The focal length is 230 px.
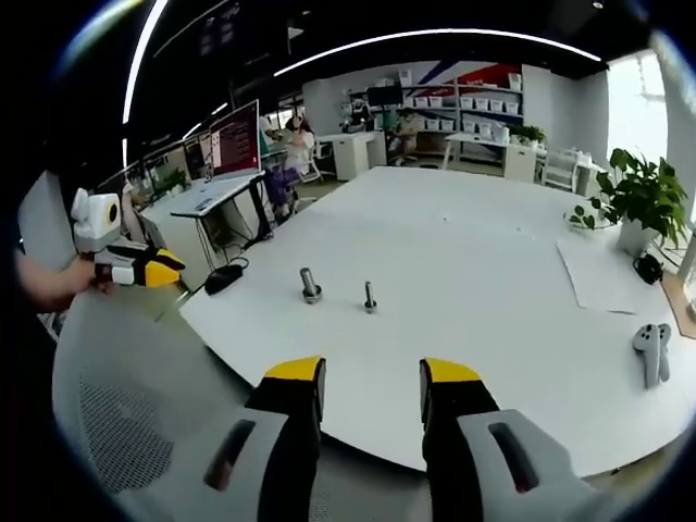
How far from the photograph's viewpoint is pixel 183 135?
147.89 inches

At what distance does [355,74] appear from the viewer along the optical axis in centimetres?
444.4

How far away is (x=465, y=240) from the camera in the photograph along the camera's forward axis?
511mm

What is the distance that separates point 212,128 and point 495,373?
3.720 ft

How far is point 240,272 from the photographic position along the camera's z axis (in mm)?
507

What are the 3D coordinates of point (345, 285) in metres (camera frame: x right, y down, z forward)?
(-0.029, 0.056, 0.438)

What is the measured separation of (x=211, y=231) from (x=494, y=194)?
2.52m

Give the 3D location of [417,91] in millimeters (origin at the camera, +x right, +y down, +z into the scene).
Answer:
(1345, -3917, 4280)

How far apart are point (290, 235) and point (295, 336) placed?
1.220ft

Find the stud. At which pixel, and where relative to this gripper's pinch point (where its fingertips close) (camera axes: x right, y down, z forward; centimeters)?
(310,286), offset (-9.9, -0.2, 26.6)

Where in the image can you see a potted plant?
[641, 196]

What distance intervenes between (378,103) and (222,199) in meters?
3.83

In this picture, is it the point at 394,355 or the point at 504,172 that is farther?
the point at 504,172

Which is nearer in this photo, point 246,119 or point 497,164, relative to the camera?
point 246,119

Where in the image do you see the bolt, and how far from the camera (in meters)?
[370,296], 0.368 meters

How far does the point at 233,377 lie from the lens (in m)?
0.28

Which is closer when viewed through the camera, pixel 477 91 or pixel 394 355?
pixel 394 355

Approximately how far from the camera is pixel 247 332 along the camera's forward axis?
361 mm

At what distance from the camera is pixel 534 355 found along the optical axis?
243 millimetres

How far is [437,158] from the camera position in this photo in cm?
472.6
